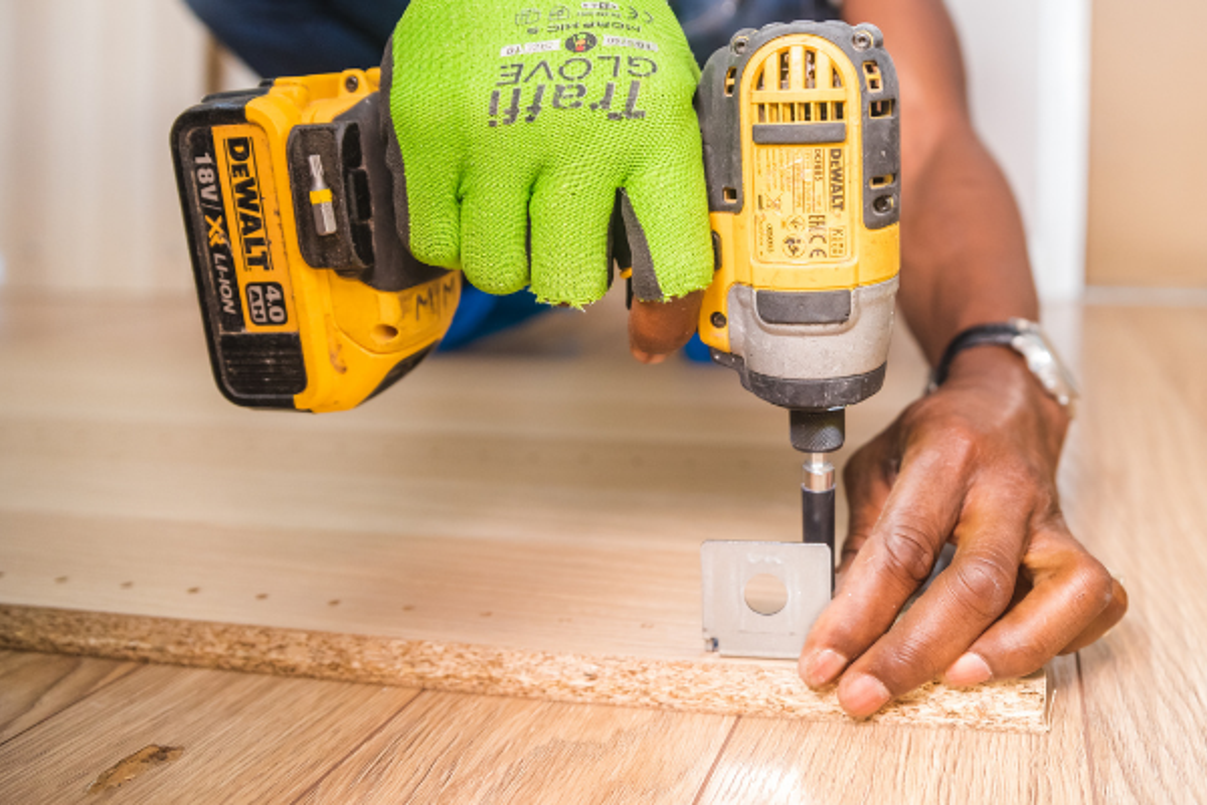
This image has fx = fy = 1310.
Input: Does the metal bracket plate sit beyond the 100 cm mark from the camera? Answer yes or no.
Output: no
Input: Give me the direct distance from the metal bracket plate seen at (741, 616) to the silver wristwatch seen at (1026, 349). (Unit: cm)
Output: 16.9 cm
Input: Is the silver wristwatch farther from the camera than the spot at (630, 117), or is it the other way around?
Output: the silver wristwatch
